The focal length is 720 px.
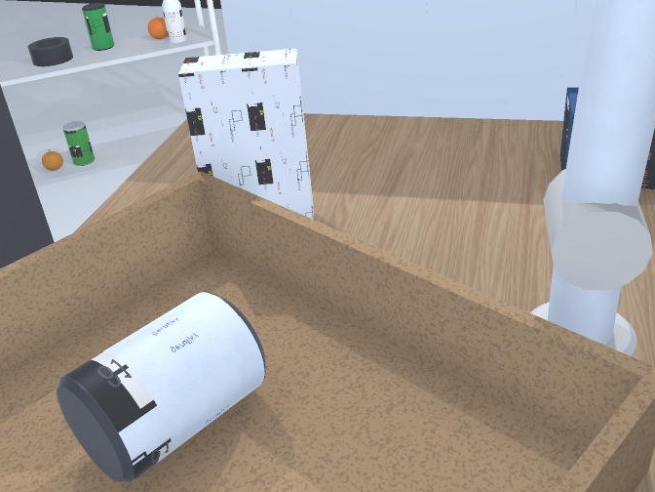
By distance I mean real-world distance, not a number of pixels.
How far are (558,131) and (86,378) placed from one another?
0.589 metres

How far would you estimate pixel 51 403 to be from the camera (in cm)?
50.2

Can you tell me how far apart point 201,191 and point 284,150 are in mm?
78

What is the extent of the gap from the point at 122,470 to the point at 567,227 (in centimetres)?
28.4

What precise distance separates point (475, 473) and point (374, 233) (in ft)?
0.907

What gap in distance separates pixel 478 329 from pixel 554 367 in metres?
0.052

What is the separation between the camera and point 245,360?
451 mm

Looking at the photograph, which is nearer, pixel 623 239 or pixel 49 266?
pixel 623 239

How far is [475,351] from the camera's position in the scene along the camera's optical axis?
46.3cm

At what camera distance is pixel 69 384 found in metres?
0.412

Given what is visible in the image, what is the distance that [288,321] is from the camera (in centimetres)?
55.6

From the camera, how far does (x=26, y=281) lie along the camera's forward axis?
1.718 ft

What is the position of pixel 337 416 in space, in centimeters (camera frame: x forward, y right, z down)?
(47.0, 0.7, 11.0)

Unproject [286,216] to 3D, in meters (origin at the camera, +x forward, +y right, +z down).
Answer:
(0.546, -0.031, -0.022)

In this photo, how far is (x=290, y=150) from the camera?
61.8 cm

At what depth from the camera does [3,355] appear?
0.530 metres

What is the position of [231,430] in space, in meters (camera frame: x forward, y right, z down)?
(0.467, -0.062, 0.119)

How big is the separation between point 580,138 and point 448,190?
0.318 m

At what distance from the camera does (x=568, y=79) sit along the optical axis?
3.133ft
